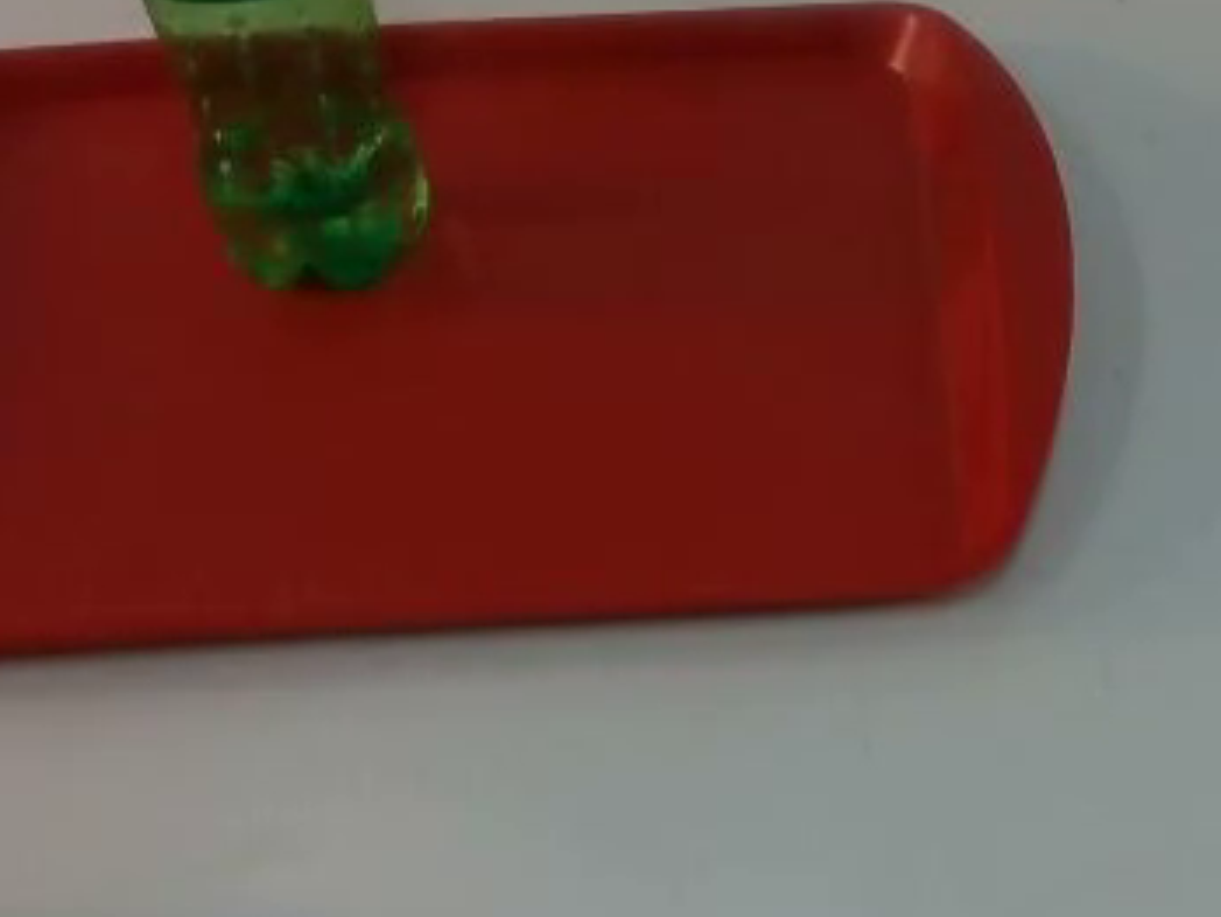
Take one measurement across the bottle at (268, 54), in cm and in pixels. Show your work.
Actual size ≈ 5.3 cm
Edge pixels: (180, 76), (377, 28)
Size in the image = √((377 − 180)² + (76 − 28)²) = 203 px
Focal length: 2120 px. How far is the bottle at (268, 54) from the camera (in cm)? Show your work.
Distance from the camera = focal length × actual size / size in the image = 2120 × 5.3 / 203 = 55.3 cm
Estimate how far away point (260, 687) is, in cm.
52.4
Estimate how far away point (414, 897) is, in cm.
48.2
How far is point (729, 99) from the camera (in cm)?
67.1
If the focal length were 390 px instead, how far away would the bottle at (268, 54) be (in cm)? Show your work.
Distance from the camera = focal length × actual size / size in the image = 390 × 5.3 / 203 = 10.2 cm
